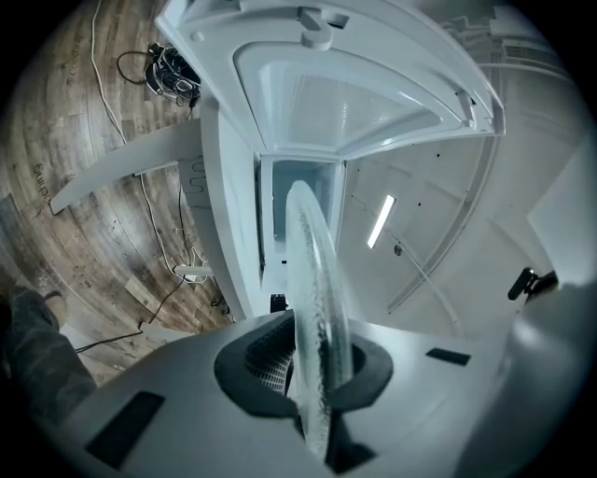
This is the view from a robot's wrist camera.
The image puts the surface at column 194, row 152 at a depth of 13 centimeters.
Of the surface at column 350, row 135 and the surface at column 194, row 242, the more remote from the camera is the surface at column 194, row 242.
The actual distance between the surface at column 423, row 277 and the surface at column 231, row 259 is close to 340 centimeters.
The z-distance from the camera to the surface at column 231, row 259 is 21 centimeters.
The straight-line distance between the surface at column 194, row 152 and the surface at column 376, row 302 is 424 centimeters.
